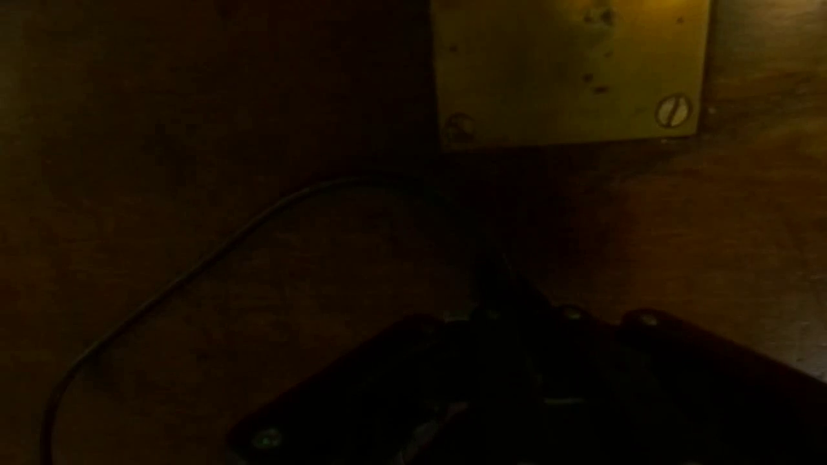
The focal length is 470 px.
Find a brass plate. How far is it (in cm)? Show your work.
Pixel: (568, 76)
Edges: (435, 75), (705, 75)
Apparent size = 705 - 435 = 270 px
Actual size ≈ 7.9 cm
Distance = focal length · actual size / apparent size = 470 · 7.9 / 270 = 13.8 cm
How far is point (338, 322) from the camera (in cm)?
18.2
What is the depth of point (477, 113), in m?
0.150
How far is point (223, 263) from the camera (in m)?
0.180
